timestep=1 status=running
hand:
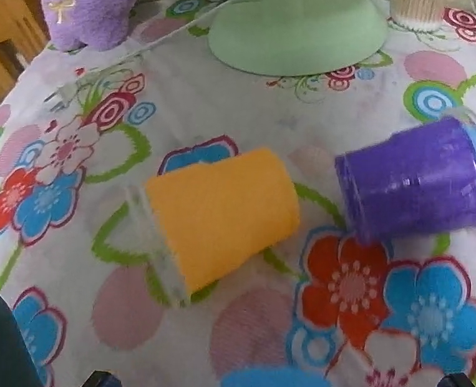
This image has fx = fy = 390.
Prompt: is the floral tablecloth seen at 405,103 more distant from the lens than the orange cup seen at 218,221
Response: yes

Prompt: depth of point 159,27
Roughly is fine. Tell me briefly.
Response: Approximately 42 cm.

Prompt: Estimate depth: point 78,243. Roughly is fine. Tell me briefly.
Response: 26 cm.

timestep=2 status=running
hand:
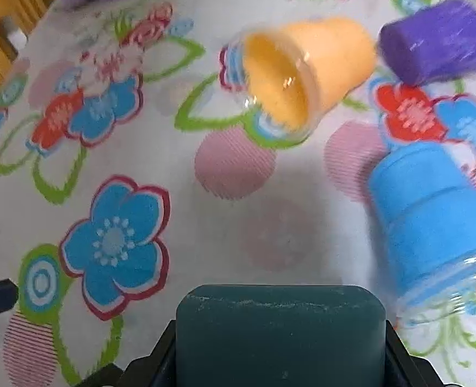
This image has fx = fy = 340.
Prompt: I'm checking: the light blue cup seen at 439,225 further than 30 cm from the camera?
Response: no

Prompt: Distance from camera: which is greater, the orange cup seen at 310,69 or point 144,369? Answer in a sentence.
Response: The orange cup seen at 310,69 is more distant.

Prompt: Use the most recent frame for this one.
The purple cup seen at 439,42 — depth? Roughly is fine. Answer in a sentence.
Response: It's about 19 cm away.

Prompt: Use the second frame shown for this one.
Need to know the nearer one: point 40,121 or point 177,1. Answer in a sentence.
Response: Point 40,121 is in front.

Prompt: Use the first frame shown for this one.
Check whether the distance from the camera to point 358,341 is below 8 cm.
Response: no

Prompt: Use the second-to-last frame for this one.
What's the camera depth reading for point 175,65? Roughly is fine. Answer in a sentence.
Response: I'd estimate 36 cm.

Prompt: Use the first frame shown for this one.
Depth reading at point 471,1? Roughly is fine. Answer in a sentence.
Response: It's roughly 34 cm from the lens.

